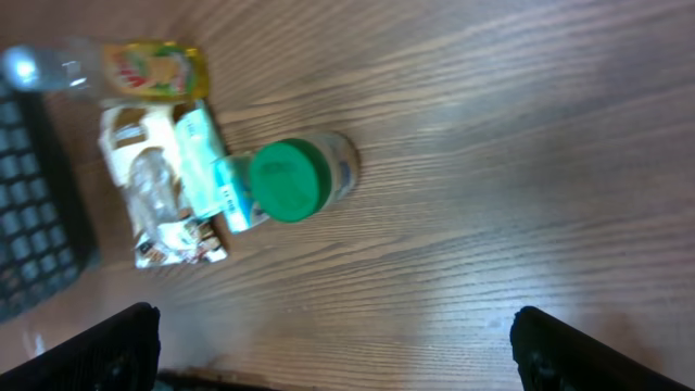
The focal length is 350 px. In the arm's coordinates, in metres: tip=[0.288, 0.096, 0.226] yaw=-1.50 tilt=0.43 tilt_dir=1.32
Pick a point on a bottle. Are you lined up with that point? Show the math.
Bottle: pixel (136, 71)
Going straight down, the gripper lands at: (456, 162)
Error right in the picture ≈ -0.268 m
Error up in the picture ≈ 0.075 m
Picture right, in the arm's axes = (cos(yaw), sin(yaw)) = (cos(-1.50), sin(-1.50)) = (0.071, -0.997)
Picture up, in the arm's axes = (-sin(yaw), cos(yaw)) = (0.997, 0.071)
Move = error right × picture right + error up × picture up = -0.268 × (0.071, -0.997) + 0.075 × (0.997, 0.071) = (0.056, 0.273) m
Target = tip + move = (0.288, 0.096) + (0.056, 0.273) = (0.344, 0.369) m
Distance to move = √(0.056² + 0.273²) = 0.279 m
Lined up (within 0.02 m)? 0.279 ≥ 0.02, so no
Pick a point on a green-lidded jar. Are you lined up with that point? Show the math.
Green-lidded jar: pixel (305, 168)
Going straight down, the gripper lands at: (456, 162)
Error right in the picture ≈ -0.100 m
Error up in the picture ≈ 0.002 m
Picture right, in the arm's axes = (cos(yaw), sin(yaw)) = (cos(-1.50), sin(-1.50)) = (0.071, -0.997)
Picture up, in the arm's axes = (-sin(yaw), cos(yaw)) = (0.997, 0.071)
Move = error right × picture right + error up × picture up = -0.100 × (0.071, -0.997) + 0.002 × (0.997, 0.071) = (-0.005, 0.100) m
Target = tip + move = (0.288, 0.096) + (-0.005, 0.100) = (0.283, 0.196) m
Distance to move = √((-0.005)² + 0.100²) = 0.100 m
Lined up (within 0.02 m)? 0.100 ≥ 0.02, so no
